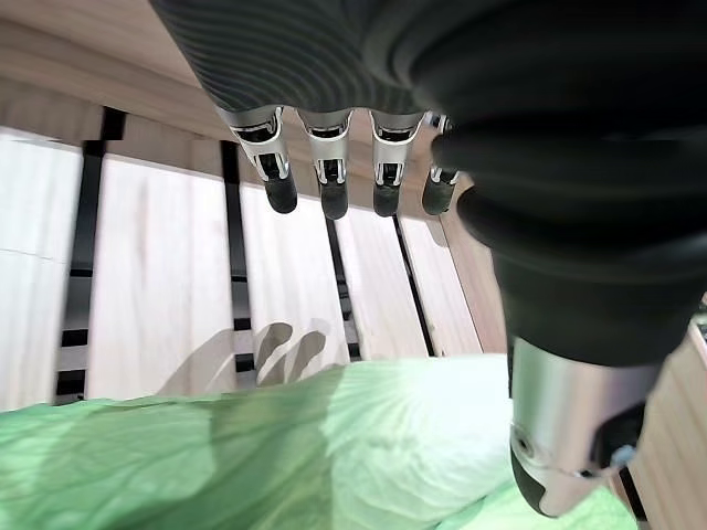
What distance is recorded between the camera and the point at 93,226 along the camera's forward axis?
189mm

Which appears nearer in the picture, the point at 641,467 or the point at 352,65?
the point at 352,65

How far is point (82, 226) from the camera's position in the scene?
0.186 meters

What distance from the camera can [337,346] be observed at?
24.3 centimetres

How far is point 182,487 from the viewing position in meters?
0.140

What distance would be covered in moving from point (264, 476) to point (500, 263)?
0.142 m

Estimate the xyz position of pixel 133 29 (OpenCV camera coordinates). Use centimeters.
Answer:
(-13.0, -14.8, 19.7)

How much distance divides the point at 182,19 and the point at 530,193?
0.069 m

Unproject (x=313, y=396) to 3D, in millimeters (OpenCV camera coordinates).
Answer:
(-27, 63, 196)

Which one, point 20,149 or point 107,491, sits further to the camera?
point 20,149

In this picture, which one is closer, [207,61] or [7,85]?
[207,61]

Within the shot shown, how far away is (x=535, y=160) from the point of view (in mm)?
50

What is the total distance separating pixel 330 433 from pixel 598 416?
0.134 meters

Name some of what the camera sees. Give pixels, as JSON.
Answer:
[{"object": "cabbage", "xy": [330, 453]}]

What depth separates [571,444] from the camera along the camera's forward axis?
0.075 m

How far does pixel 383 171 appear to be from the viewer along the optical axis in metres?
0.163

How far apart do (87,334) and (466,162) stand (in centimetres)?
19.0

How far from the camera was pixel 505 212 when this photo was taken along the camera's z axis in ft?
0.198
